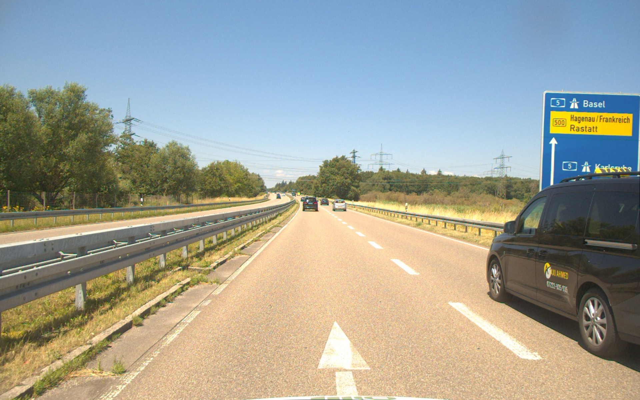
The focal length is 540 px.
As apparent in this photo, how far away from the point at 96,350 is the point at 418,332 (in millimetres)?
3398

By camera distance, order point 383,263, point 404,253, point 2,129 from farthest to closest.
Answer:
point 2,129, point 404,253, point 383,263

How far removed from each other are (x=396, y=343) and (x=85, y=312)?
12.6 ft

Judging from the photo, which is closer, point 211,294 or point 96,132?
point 211,294

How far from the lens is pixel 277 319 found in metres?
6.76

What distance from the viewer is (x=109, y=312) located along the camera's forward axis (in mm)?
6555

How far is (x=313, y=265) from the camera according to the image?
39.9ft

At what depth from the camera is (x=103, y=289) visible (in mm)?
8096

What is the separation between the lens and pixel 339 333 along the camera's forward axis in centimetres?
615

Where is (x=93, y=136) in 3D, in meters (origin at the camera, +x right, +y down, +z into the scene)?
(-21.94, -5.45, 50.92)

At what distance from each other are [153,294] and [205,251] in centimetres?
660

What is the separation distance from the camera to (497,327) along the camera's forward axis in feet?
21.3

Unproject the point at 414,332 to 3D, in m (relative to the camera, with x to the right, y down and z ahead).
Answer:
(1.01, 1.47, 6.12)

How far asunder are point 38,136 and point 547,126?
3709 centimetres

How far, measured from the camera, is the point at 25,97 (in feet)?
160

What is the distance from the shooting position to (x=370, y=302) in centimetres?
799

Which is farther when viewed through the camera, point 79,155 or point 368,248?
point 79,155

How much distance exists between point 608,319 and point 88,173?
50.3 metres

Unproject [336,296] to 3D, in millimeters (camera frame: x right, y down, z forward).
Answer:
(175, 1471, 8328)

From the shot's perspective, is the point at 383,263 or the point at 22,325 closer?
the point at 22,325

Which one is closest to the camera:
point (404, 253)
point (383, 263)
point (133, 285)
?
point (133, 285)

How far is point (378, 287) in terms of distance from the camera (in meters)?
9.36

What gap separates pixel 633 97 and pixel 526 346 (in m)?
16.0
